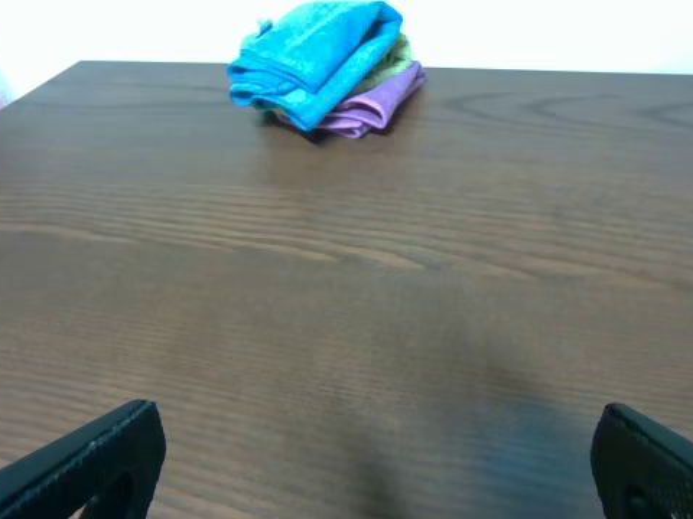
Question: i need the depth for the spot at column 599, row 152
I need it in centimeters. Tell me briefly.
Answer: Maybe 40.8 centimetres.

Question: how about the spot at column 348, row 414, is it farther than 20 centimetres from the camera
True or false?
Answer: true

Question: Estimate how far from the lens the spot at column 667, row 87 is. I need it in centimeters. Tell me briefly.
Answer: Approximately 48.8 centimetres.

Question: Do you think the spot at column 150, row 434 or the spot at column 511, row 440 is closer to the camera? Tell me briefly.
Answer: The spot at column 150, row 434, I think.

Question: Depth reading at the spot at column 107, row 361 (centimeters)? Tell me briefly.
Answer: Roughly 29.1 centimetres from the viewpoint.

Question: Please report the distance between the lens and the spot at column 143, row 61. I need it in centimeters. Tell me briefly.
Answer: Looks like 68.5 centimetres.

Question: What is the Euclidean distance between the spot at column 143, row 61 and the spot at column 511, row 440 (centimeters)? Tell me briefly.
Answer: roughly 69.7 centimetres

